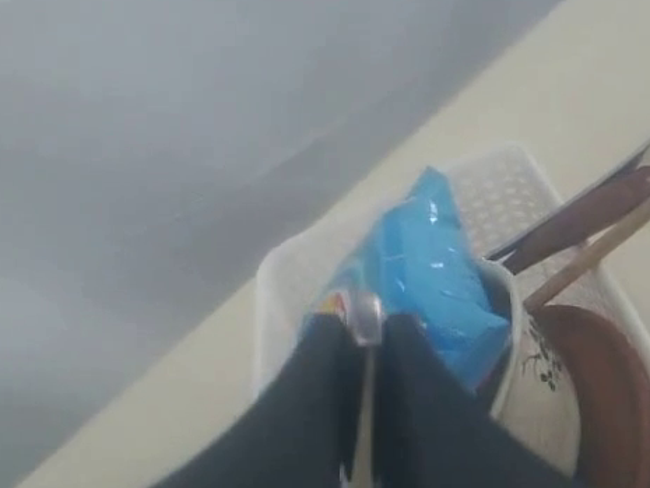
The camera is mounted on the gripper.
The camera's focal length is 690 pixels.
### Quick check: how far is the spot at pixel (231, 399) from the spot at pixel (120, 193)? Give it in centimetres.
Roughly 34.7 cm.

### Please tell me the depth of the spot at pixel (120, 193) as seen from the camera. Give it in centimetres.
Depth: 72.1 cm.

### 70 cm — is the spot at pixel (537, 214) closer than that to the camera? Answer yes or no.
yes

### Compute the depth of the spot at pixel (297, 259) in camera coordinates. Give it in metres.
The spot at pixel (297, 259) sits about 0.364 m away.

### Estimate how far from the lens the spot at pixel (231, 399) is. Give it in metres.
Estimated at 0.445 m.

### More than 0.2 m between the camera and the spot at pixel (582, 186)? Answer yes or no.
yes

